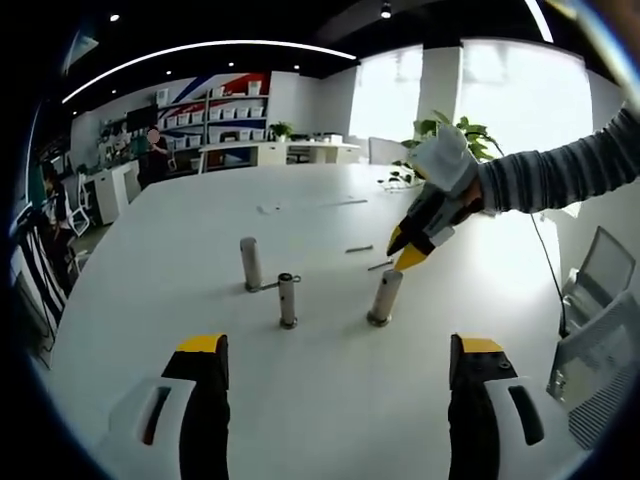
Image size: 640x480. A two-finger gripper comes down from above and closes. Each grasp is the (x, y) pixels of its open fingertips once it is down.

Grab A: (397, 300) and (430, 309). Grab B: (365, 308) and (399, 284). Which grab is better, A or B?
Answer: B

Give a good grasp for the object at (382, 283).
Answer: [[365, 280], [408, 316]]

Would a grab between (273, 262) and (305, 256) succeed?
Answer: No

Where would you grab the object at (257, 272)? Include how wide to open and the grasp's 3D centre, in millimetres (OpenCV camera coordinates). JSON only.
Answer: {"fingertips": [[234, 266], [268, 261]], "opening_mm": 42, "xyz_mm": [-97, 23, 234]}

